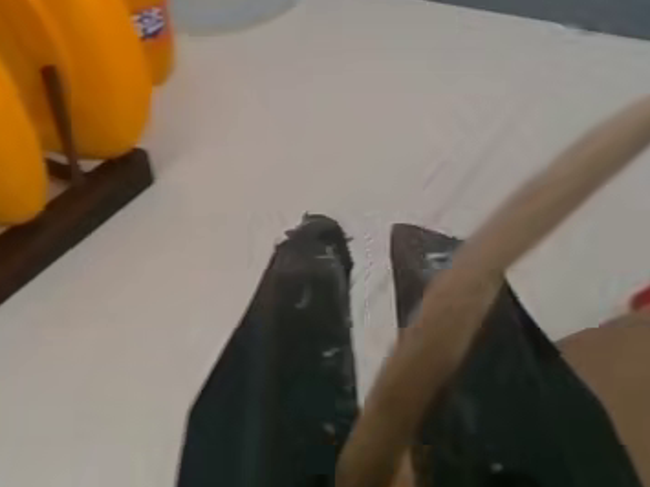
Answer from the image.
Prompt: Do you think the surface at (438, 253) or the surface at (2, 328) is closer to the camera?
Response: the surface at (438, 253)

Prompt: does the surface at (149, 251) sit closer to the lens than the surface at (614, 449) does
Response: no

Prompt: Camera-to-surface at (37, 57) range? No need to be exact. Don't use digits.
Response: thirty-eight centimetres

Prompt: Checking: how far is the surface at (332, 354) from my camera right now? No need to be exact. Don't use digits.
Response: seven centimetres

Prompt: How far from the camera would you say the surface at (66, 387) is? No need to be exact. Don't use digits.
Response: thirty-four centimetres

